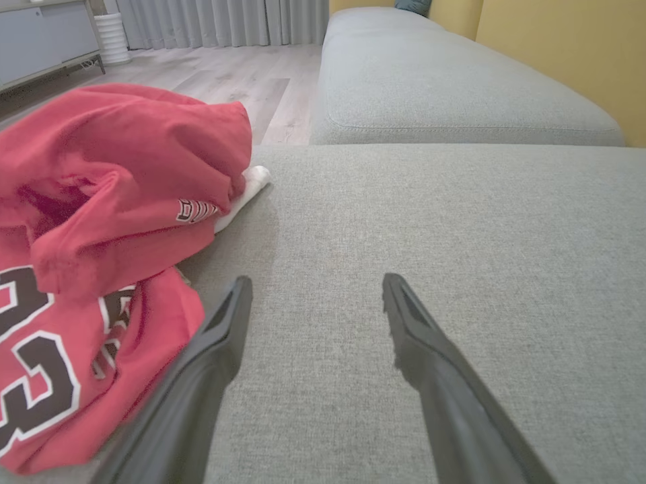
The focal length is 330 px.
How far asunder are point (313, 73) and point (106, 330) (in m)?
2.473

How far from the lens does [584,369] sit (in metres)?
0.164

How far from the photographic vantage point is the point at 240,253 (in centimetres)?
24.0

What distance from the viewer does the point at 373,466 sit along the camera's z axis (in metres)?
0.138

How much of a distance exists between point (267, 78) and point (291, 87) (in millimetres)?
318

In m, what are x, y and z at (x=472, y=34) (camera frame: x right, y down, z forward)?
(0.630, -0.879, 1.412)

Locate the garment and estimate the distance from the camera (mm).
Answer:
[66,228], 133 mm

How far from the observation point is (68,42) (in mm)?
2118

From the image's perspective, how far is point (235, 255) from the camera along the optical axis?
23.9cm

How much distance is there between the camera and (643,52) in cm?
58.5

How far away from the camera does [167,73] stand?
7.990ft

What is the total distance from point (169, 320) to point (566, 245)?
10.41 inches

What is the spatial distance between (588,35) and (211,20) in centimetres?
344.1

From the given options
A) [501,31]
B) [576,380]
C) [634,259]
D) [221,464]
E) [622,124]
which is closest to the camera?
[221,464]

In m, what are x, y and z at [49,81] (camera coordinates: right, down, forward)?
(-2.028, -1.201, 2.357)

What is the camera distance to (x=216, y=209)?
0.222m

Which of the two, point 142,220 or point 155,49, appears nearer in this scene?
point 142,220
